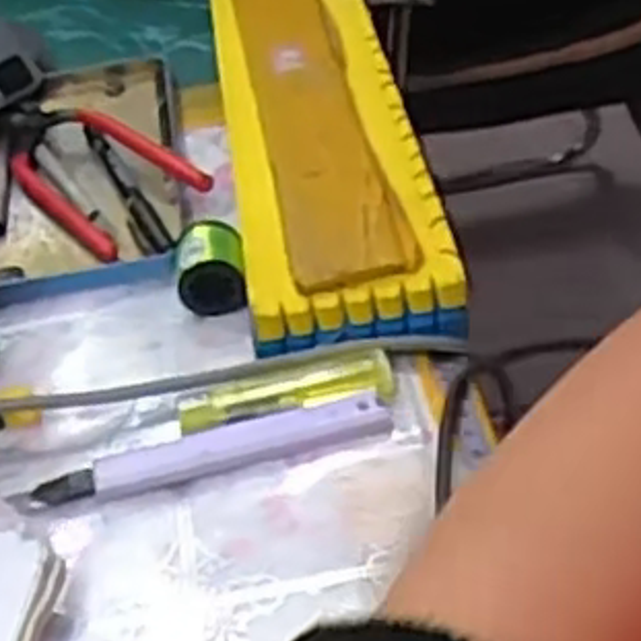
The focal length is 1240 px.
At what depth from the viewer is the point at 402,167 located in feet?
1.701

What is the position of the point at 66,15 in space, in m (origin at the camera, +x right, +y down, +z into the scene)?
(-0.151, -0.183, 0.726)

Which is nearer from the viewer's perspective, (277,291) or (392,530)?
(392,530)

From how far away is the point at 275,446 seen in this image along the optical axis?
43.2 centimetres

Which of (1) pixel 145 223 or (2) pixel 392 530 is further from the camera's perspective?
(1) pixel 145 223

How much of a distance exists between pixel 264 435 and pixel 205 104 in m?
0.251

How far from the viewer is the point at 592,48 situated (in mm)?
1124

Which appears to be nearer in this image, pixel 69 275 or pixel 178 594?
pixel 178 594

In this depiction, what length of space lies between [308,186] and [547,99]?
0.701m

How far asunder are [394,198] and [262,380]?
97 millimetres

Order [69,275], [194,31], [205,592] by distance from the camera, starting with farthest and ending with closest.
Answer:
[194,31]
[69,275]
[205,592]

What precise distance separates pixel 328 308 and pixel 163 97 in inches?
8.37

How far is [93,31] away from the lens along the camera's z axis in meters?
0.708

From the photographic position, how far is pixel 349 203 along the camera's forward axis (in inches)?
19.46

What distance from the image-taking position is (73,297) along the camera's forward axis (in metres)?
0.515

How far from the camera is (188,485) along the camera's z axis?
1.401ft

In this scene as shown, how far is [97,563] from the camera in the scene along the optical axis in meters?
0.405

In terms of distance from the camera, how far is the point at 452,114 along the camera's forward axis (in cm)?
114.4

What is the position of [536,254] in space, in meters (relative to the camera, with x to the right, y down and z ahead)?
(0.264, -0.082, 1.564)

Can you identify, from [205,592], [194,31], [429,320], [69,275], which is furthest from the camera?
[194,31]

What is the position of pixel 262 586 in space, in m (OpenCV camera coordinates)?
(-0.018, 0.082, 0.391)

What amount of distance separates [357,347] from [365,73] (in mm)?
172

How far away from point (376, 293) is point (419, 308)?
1.7cm
